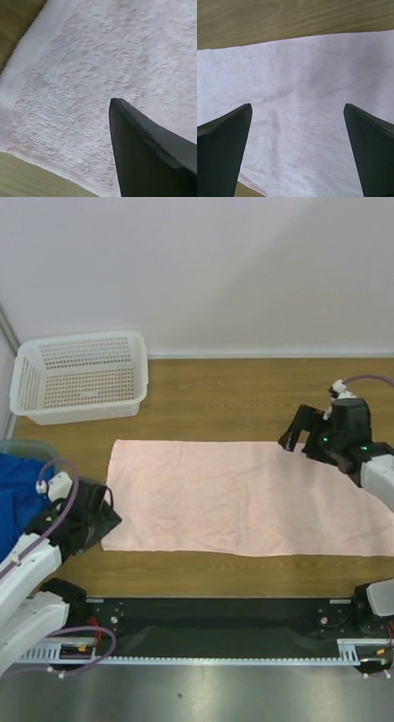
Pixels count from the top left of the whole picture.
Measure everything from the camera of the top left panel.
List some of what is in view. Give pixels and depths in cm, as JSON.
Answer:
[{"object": "towel", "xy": [184, 27], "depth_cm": 19.4}]

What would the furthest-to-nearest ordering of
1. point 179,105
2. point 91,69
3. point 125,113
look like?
point 179,105 > point 91,69 > point 125,113

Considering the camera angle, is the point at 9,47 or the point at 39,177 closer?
the point at 9,47

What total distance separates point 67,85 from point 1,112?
0.04m

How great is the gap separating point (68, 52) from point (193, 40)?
0.07m

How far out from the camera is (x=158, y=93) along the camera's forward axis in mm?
206

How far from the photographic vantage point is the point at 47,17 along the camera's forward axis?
0.548 feet

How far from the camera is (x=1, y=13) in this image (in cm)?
15.9

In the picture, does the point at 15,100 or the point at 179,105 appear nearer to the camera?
the point at 15,100

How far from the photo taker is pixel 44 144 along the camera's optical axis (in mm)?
197

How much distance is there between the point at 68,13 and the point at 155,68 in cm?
6.0

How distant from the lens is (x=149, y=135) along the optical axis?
0.349ft

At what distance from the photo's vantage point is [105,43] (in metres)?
0.18

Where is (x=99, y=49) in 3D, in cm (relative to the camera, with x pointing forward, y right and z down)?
(18.4, 0.0, -2.6)

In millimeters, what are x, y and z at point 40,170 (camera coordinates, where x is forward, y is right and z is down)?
(204, -34, 42)

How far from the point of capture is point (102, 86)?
0.19 metres

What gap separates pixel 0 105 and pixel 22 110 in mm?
12

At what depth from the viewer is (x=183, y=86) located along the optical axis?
21.0 cm
